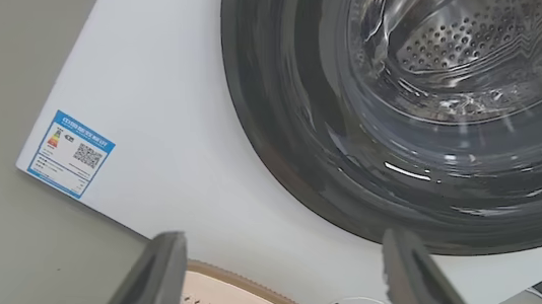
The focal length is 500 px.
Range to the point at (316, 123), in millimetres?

480 mm

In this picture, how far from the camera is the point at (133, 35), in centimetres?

45.9 cm

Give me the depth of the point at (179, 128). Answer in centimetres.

50.5 cm

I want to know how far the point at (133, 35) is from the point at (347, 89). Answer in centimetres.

20.6 cm

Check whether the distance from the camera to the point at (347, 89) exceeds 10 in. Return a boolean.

true

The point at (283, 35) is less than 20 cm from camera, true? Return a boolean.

false

